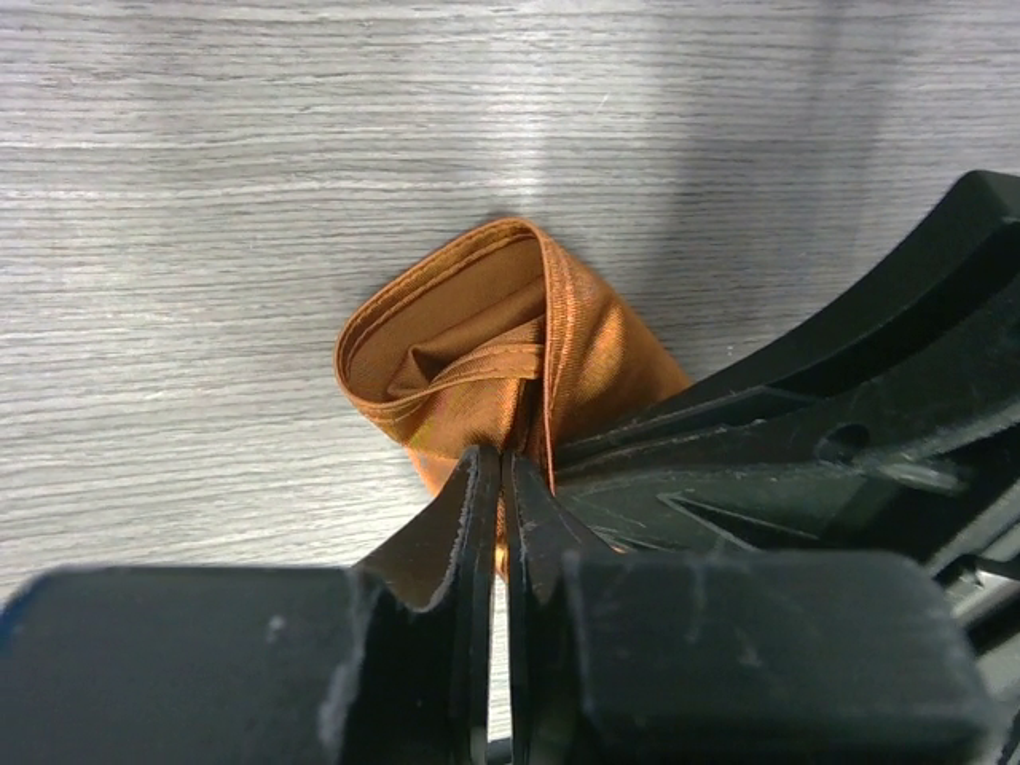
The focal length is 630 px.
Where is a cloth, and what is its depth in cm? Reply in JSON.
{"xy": [501, 343], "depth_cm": 15.9}
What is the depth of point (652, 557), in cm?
3.5
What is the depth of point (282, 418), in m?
0.174
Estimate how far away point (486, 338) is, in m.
0.166
